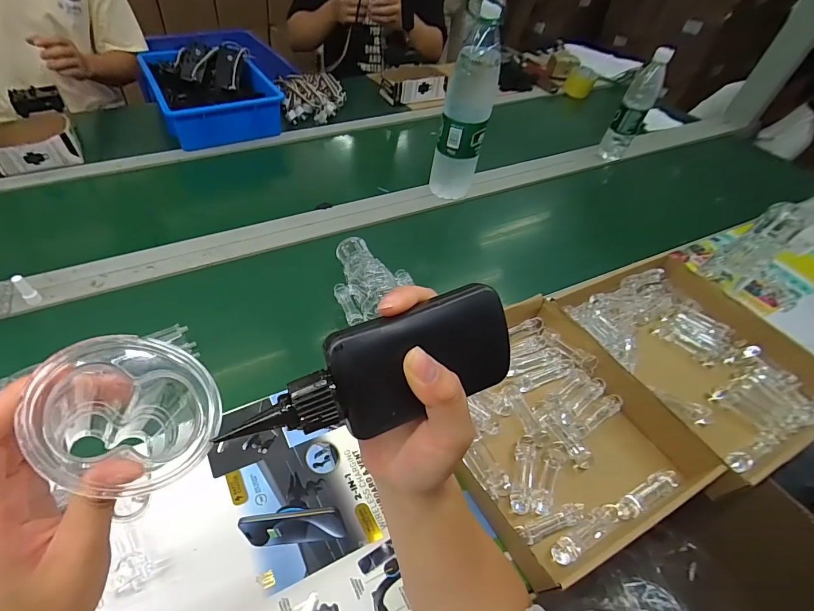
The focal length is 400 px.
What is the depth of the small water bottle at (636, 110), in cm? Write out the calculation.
Endpoints: (666, 46), (609, 161)
Real size ≈ 31.1 cm
Apparent size = √((666 − 609)² + (161 − 46)²) = 128 px
Depth = focal length × real size ÷ apparent size = 400 × 31.1 ÷ 128 = 97.2 cm
